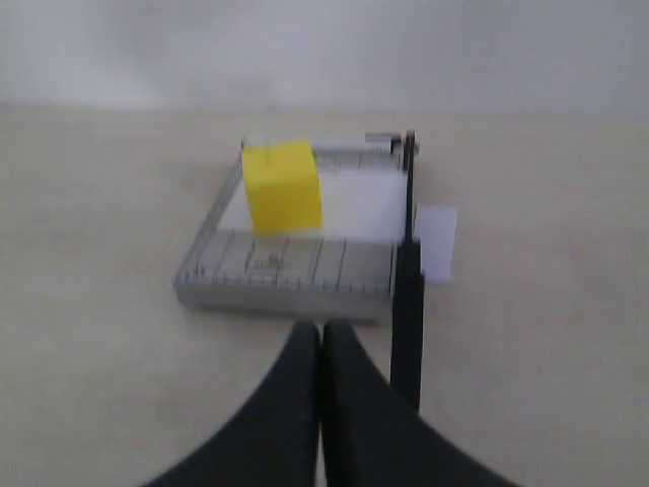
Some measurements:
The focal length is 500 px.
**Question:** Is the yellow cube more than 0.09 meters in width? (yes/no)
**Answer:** no

